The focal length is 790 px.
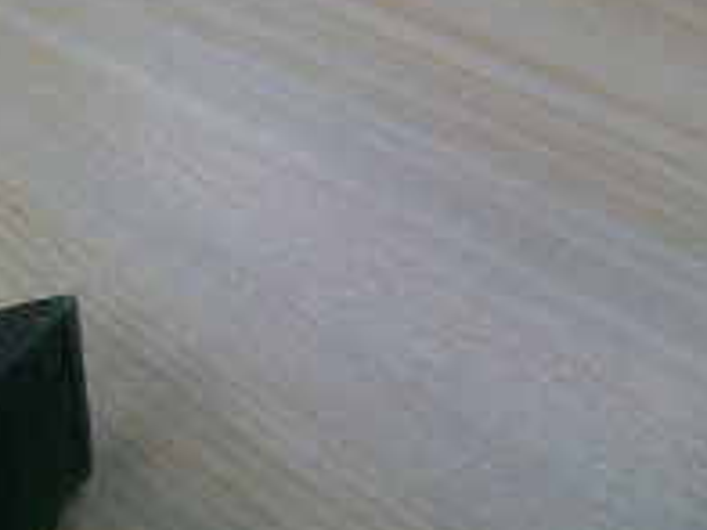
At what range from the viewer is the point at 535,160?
0.117m

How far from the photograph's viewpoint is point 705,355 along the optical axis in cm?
10.2

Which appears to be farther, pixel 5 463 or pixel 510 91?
pixel 510 91

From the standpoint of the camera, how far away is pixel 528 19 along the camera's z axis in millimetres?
130

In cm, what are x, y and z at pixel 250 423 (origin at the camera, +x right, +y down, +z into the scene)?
(-1.3, 2.0, 10.1)

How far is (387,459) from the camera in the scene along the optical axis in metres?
0.098

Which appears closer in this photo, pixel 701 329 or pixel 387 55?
pixel 701 329

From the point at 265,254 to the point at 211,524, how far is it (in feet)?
0.121

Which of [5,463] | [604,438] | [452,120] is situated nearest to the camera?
[5,463]

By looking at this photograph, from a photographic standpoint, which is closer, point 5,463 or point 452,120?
point 5,463

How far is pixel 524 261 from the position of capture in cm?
10.9

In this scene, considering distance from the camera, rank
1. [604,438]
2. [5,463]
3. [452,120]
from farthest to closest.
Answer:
[452,120]
[604,438]
[5,463]

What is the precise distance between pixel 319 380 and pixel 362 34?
6.0 cm

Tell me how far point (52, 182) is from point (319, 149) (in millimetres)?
40

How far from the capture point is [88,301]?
10.9 centimetres

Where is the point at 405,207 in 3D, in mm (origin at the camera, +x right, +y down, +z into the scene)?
(8, -8, 114)

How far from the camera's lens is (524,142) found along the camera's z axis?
11.9 cm

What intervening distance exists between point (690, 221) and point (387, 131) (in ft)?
0.153

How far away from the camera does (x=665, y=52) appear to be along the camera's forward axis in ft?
0.413

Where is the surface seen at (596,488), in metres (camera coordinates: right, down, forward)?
(0.030, 0.028, 0.095)

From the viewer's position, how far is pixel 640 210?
0.113 metres

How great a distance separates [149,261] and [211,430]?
27 mm
